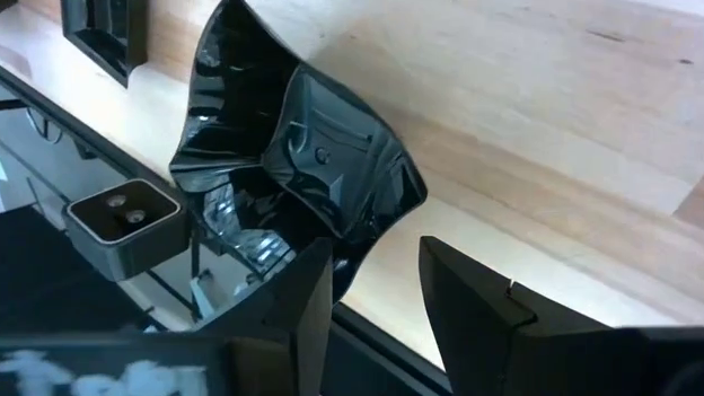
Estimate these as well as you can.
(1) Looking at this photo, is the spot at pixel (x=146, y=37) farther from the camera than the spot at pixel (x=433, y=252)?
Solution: yes
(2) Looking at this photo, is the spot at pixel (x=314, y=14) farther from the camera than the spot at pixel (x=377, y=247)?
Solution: no
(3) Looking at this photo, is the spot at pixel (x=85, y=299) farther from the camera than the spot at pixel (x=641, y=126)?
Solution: yes
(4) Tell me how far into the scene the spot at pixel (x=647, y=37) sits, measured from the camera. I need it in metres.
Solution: 0.086 meters
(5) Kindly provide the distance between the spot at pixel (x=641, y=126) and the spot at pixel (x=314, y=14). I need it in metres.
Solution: 0.108 meters
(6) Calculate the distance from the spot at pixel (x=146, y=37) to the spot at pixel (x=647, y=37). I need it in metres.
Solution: 0.211 meters
